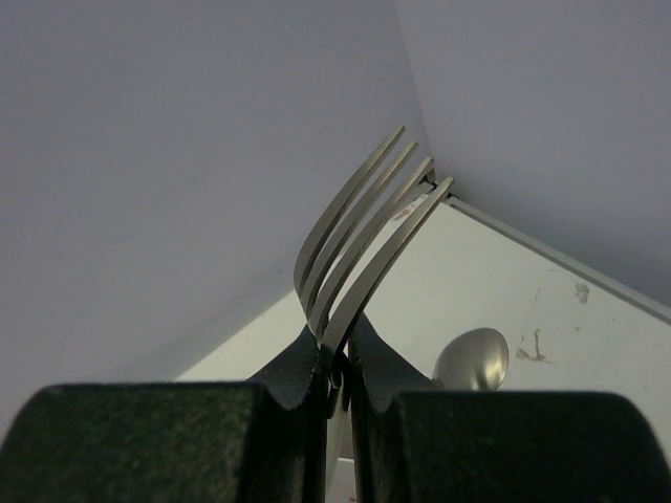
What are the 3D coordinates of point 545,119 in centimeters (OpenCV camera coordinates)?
(19.4, -13.3, 39.3)

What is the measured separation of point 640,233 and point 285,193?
37.2cm

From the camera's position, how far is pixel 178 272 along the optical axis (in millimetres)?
478

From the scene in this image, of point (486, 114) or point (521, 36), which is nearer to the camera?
point (521, 36)

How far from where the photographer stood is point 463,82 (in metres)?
0.453

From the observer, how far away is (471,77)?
440 mm

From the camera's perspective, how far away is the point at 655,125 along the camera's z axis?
311mm

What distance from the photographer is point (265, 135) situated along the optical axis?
456 millimetres

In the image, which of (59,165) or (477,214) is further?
(477,214)

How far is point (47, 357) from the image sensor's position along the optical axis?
0.441m

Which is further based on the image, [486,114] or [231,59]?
[486,114]

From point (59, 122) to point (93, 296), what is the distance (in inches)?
7.12

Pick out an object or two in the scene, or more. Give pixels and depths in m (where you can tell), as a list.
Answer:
- silver fork (353,249)
- silver spoon bowl (473,359): 0.215 m

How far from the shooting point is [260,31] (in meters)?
0.402

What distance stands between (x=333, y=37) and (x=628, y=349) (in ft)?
1.367

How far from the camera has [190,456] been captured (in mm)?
31

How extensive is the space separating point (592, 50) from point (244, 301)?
0.452m

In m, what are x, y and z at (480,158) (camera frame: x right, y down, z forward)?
(0.169, -0.123, 0.509)
